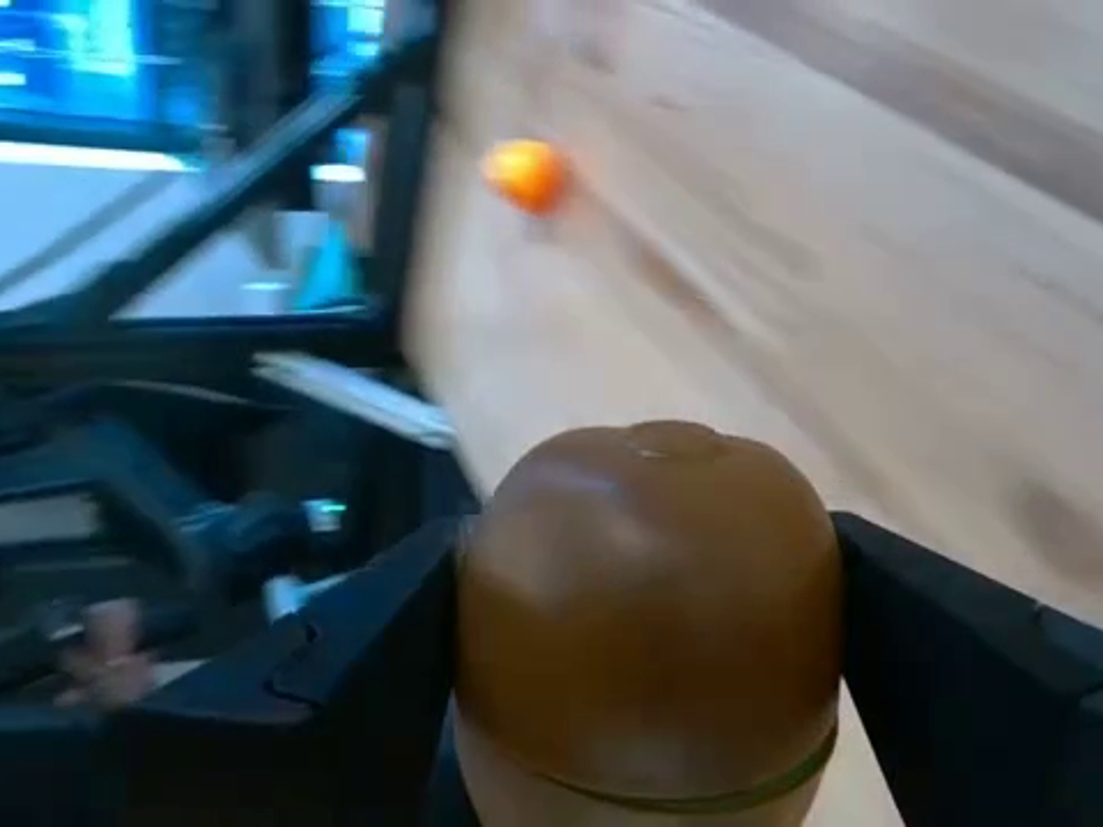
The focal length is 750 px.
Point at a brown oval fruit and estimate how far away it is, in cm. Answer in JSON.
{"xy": [651, 632], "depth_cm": 7.9}
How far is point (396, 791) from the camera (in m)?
0.076
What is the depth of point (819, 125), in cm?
23.6
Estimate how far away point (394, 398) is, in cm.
55.4
